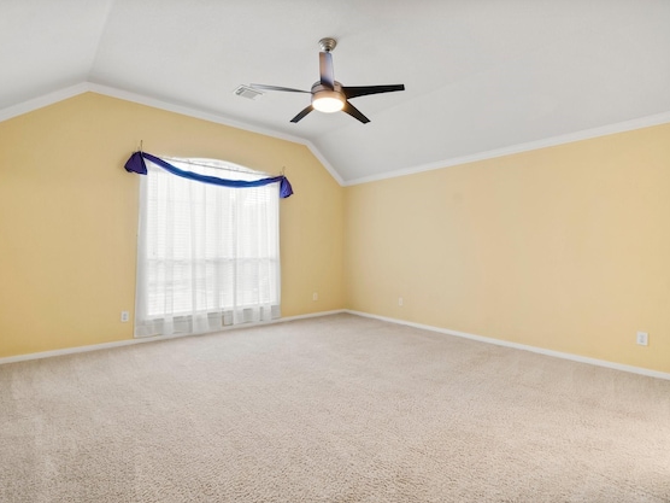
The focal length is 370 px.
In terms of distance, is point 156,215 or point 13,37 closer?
point 13,37

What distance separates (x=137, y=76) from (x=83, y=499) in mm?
3721

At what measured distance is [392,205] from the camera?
5622 millimetres

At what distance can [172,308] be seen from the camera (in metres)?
4.58

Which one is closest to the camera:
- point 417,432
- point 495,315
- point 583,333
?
point 417,432

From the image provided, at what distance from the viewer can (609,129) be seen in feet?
11.4

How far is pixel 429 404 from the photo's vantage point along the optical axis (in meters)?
2.67

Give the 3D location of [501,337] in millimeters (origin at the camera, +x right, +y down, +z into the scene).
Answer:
(2005, 1023, 4287)

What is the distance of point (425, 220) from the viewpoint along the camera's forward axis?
5151 mm

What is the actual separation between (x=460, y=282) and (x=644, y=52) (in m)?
2.87

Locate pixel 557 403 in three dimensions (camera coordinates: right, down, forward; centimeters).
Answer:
(167, 114, 266)

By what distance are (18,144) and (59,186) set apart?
49cm

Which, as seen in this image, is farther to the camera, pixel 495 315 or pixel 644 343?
pixel 495 315

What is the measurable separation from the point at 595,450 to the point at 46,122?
17.6 ft

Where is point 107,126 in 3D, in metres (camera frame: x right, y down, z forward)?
(-2.52, -1.40, 4.19)

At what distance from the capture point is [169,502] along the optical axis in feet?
5.47

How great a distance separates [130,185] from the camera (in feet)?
14.3

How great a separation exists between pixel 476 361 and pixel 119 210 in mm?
4249

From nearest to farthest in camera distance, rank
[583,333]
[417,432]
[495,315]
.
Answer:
[417,432], [583,333], [495,315]

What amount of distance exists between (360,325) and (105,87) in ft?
14.0

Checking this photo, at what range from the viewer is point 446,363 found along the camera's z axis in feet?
11.9

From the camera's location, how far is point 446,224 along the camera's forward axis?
4891 mm

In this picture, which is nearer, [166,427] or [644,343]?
[166,427]
